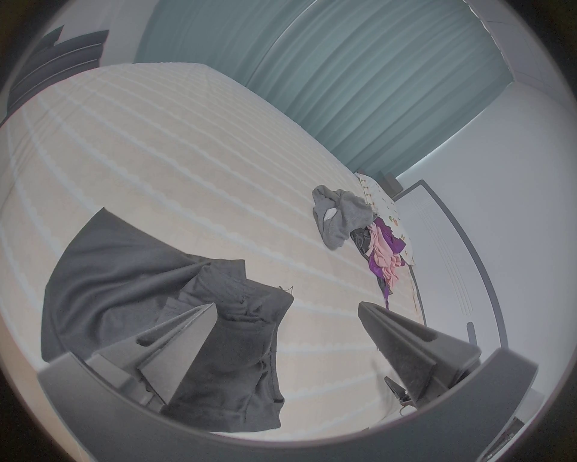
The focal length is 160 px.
1. Depth of the surface at (189, 320) from the viewer (centimeters)?
6.9cm
2. what is distance of the surface at (282, 244) to the camera
[centimeters]
31.4cm
3. What depth would a depth sensor at the camera report for the surface at (325, 291) (centimeters)?
32.2cm
4. what depth is the surface at (170, 124) at
[centimeters]
27.4cm
5. Where along the depth axis is the surface at (251, 253), counting from the camera (centimeters)?
25.9cm
6. Camera-to-surface at (296, 173) range (centimeters)?
52.1cm
